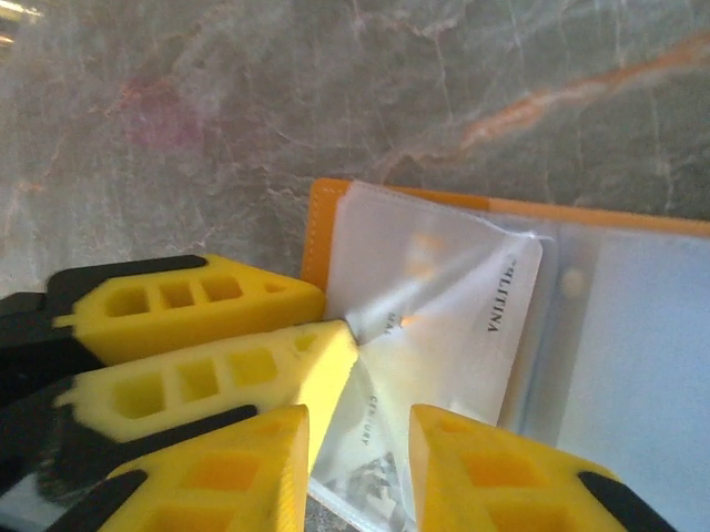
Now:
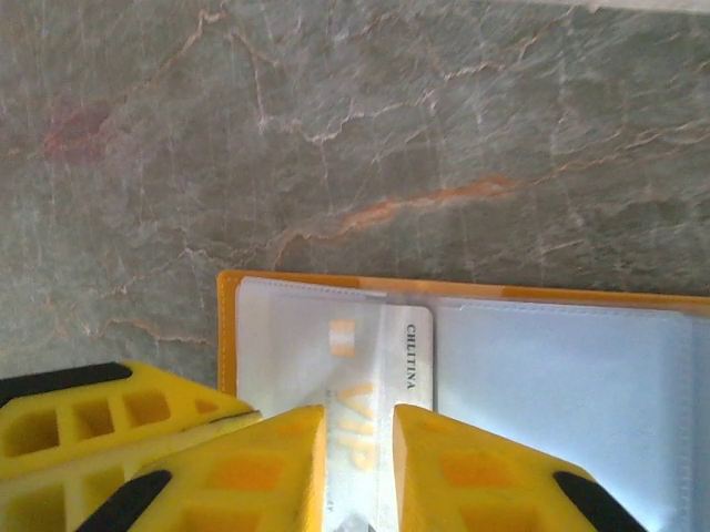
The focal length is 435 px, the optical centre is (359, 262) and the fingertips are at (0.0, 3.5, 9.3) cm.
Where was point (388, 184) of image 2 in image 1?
[534, 72]
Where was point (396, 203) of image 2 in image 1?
[545, 96]
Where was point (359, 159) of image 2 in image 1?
[491, 45]
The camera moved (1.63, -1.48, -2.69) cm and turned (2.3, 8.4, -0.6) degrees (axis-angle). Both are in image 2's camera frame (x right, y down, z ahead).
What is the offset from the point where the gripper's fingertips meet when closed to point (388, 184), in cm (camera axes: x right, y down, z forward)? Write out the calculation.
Match in image 1: (534, 72)
Lens distortion: small
Without the rotation = (534, 72) rotated by (-2.3, -8.4, 0.6) degrees = (463, 102)
Shift in y = 102 - 184 = -82 px
Pixels from centre = 102 - 262 = -160 px
Depth = (focal length · move down - pixels from centre · move ahead) / shift = (435 · (-1.48) - (-160) · (-2.69)) / (-82) = (-643.8 - 430.4) / (-82) = -1074.2 / (-82) = 13.1 cm
Right of the camera = (x - centre x) · depth / focal length = (388 - 359) · 13.1 / 435 = 0.9 cm
Down from the camera = (y - centre y) · depth / focal length = (184 - 262) · 13.1 / 435 = -2.3 cm
Offset = (right, down, depth) - fingertips = (0.9, -2.3, 13.1) - (0.0, 3.5, 9.3) = (0.9, -5.8, 3.8) cm
Between the fingers? no
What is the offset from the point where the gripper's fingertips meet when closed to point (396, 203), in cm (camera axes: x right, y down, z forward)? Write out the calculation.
Match in image 1: (545, 96)
Lens distortion: small
Without the rotation = (545, 96) rotated by (-2.3, -8.4, 0.6) degrees = (473, 125)
Shift in y = 125 - 203 = -78 px
Pixels from centre = 125 - 262 = -137 px
Depth = (focal length · move down - pixels from centre · move ahead) / shift = (435 · (-1.48) - (-137) · (-2.69)) / (-78) = (-643.8 - 368.53) / (-78) = -1012.33 / (-78) = 13.0 cm
Right of the camera = (x - centre x) · depth / focal length = (396 - 359) · 13.0 / 435 = 1.1 cm
Down from the camera = (y - centre y) · depth / focal length = (203 - 262) · 13.0 / 435 = -1.8 cm
Offset = (right, down, depth) - fingertips = (1.1, -1.8, 13.0) - (0.0, 3.5, 9.3) = (1.1, -5.3, 3.7) cm
Between the fingers? no
